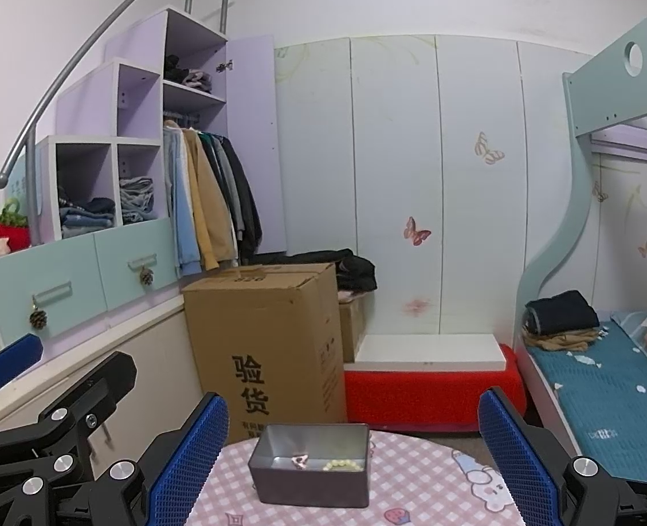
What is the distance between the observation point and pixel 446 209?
154.4cm

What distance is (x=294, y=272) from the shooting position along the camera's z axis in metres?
1.18

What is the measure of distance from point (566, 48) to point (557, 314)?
1314mm

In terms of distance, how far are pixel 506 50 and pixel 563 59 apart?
30.1 cm

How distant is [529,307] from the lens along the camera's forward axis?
53.18 inches

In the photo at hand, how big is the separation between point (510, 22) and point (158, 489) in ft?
6.48

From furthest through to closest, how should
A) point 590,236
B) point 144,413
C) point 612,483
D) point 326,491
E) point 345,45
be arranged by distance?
point 345,45 > point 590,236 > point 144,413 > point 326,491 > point 612,483

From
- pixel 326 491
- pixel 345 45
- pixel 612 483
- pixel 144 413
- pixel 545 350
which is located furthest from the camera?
pixel 345 45

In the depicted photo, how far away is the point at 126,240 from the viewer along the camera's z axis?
3.350ft

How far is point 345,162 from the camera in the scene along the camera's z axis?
162.6 cm

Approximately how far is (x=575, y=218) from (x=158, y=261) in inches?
69.49

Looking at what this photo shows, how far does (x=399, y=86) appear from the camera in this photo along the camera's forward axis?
4.885 ft

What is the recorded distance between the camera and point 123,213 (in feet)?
3.45

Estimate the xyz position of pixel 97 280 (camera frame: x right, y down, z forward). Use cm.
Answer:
(-67.0, 3.1, 89.8)

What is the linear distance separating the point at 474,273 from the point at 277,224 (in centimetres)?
96.6

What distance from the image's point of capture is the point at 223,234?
4.436ft

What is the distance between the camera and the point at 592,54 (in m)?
1.16

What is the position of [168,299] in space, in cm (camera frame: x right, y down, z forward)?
(-57.2, 12.3, 121.2)

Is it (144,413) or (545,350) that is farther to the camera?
(545,350)

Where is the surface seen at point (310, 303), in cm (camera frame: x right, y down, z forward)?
(-3.7, 12.0, 104.0)

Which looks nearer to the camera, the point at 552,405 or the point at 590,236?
the point at 552,405

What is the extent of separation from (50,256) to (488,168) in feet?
5.50

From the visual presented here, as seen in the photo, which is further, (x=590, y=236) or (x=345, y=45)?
(x=345, y=45)
